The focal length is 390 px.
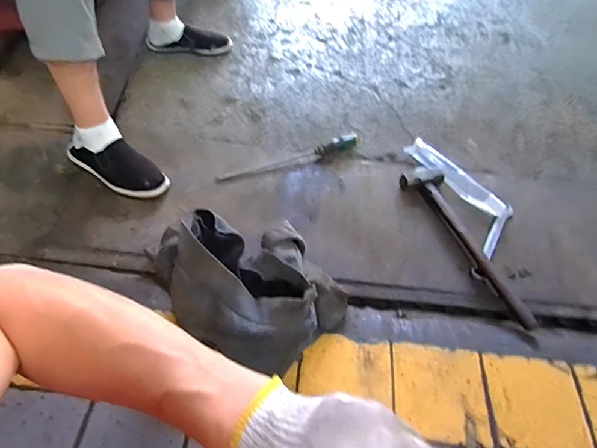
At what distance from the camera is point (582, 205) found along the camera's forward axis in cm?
94.3

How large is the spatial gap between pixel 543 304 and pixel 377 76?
0.803m

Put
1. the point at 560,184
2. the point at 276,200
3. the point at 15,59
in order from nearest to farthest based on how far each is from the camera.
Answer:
1. the point at 276,200
2. the point at 560,184
3. the point at 15,59

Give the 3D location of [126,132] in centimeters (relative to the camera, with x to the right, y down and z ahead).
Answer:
(-44.9, -23.8, 102.8)

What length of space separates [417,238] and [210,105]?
66.5cm

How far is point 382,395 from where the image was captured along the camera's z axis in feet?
2.069

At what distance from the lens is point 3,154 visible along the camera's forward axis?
0.935 meters

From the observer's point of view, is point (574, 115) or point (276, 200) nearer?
point (276, 200)

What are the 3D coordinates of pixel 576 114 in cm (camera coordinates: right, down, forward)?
(85.7, -33.8, 121.2)

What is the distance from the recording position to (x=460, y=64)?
1.302 metres

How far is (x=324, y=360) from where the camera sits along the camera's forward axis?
26.38 inches

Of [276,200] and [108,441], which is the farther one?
[276,200]

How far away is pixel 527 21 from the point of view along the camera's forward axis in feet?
4.900

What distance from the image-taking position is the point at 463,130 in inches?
43.57

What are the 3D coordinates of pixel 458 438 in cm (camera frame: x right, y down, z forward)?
(24.2, 32.3, 59.4)

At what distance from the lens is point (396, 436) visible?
0.237 m

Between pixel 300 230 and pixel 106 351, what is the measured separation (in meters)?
0.598

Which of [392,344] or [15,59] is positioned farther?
[15,59]

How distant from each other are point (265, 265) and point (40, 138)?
0.711 meters

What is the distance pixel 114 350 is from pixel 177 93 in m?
0.973

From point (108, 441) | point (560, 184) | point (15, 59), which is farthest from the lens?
point (15, 59)

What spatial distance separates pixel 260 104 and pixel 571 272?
2.825ft

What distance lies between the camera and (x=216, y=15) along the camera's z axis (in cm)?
142.2
